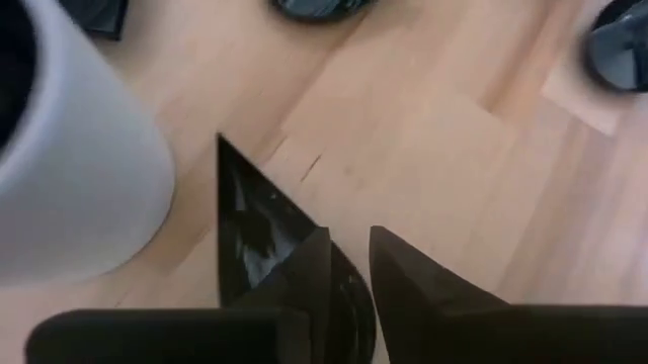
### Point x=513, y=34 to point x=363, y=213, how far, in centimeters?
~12.9 cm

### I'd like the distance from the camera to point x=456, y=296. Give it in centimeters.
~6.3 cm

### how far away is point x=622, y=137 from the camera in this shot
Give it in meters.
~0.164 m

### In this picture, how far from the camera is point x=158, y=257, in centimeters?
~12.2 cm

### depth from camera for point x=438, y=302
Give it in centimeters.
~6.1 cm

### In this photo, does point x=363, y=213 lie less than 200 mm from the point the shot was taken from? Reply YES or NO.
YES

